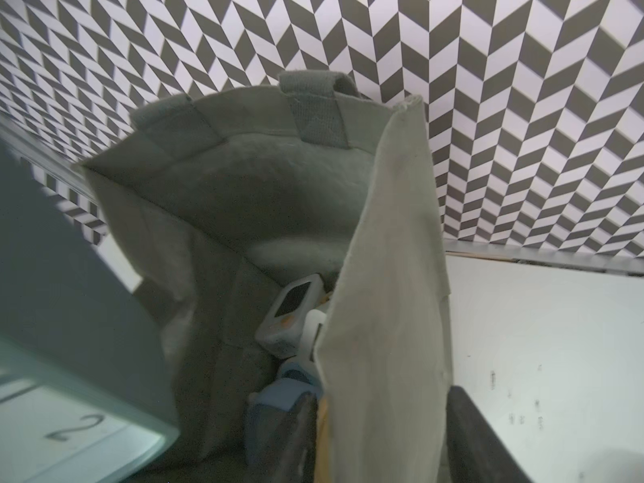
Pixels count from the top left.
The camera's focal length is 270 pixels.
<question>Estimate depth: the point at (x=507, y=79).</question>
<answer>I'd estimate 22.2 cm.</answer>
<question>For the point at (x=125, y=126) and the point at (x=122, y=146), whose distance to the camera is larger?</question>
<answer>The point at (x=125, y=126) is deeper.</answer>
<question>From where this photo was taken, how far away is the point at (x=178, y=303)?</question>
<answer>25.7 cm or so.</answer>
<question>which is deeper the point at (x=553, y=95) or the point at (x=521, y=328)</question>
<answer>I think the point at (x=521, y=328).</answer>
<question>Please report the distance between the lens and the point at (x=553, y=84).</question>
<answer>It's 21.2 cm away.</answer>
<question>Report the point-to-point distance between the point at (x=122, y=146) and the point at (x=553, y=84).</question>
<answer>roughly 34.0 cm</answer>
